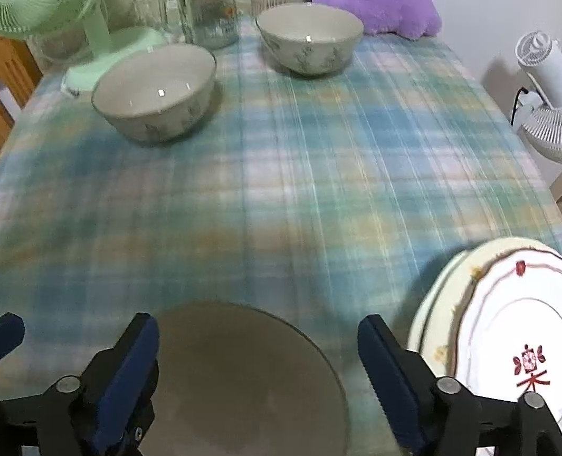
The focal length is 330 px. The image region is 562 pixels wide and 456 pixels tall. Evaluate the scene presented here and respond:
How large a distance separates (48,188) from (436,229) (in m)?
0.387

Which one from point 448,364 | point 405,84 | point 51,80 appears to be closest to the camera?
point 448,364

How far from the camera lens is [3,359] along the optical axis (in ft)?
0.621

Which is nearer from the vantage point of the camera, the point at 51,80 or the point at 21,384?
the point at 21,384

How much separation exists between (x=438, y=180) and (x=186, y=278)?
24.6 cm

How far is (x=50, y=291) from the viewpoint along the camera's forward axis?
0.226 m

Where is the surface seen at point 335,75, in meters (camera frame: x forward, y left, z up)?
(0.371, -0.071, 0.190)

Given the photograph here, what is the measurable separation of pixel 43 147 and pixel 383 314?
414 mm

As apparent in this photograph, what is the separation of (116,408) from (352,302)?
186mm

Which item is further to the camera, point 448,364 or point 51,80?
point 51,80

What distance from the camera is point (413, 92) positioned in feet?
1.179

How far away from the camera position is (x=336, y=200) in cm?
27.4

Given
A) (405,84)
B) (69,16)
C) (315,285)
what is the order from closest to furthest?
(315,285) < (69,16) < (405,84)

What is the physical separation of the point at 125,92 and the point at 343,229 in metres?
0.256

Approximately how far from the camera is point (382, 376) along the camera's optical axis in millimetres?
90

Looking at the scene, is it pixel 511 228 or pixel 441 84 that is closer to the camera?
pixel 511 228

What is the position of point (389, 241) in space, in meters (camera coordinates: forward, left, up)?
(0.255, -0.088, -0.010)

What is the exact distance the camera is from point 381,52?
40.9 centimetres

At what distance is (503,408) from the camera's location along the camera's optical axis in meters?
0.065

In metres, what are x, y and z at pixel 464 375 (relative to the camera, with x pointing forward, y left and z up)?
(0.156, -0.110, -0.085)

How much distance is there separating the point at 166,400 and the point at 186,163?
0.218 metres

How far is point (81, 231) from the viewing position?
0.842 ft

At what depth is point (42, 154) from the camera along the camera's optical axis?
31.0cm
